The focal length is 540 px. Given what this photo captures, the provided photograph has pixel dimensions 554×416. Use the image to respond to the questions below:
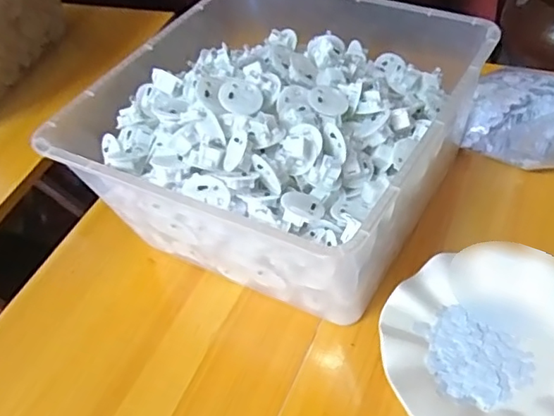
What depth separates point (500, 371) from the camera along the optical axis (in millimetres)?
391

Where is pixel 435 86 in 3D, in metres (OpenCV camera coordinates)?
(0.151, -0.114, 0.500)

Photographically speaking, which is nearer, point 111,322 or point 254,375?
point 254,375

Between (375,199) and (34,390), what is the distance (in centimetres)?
31.5

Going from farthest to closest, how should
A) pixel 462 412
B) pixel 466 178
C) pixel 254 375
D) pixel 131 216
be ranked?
pixel 466 178 > pixel 131 216 > pixel 254 375 > pixel 462 412

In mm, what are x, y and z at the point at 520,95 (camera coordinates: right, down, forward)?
(258, -119, 546)

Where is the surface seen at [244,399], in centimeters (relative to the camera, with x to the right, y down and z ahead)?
(-2.6, 15.8, 43.7)

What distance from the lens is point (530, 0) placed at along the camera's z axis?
111.3cm

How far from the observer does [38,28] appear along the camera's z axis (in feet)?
2.73

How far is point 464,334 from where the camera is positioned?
1.371 ft

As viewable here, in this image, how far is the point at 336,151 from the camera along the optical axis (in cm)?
41.8

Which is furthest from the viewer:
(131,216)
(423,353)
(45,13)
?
(45,13)

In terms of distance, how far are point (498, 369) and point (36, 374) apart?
1.238 ft

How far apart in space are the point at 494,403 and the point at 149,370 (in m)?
0.29

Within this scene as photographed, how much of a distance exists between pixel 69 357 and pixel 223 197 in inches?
8.14

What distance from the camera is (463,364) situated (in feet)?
1.31

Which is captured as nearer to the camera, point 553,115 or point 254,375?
point 254,375

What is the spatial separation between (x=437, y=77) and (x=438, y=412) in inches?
11.96

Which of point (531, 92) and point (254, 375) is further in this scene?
point (531, 92)

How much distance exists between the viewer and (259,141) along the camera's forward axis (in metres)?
0.42

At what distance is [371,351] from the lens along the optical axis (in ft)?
1.44

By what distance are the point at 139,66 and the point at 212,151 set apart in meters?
0.17

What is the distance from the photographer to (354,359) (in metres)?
0.43
